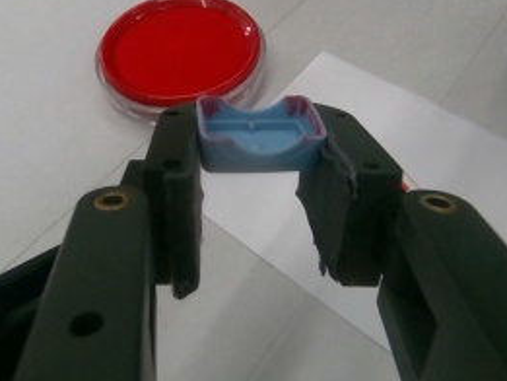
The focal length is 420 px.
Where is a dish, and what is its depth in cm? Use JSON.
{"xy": [183, 47], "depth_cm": 19.9}
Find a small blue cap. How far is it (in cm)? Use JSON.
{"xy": [259, 135], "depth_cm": 8.1}
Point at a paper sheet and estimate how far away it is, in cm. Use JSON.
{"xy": [455, 179], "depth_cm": 16.7}
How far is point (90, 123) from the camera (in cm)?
19.3
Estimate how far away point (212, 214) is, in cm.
16.4
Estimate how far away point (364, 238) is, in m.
0.070
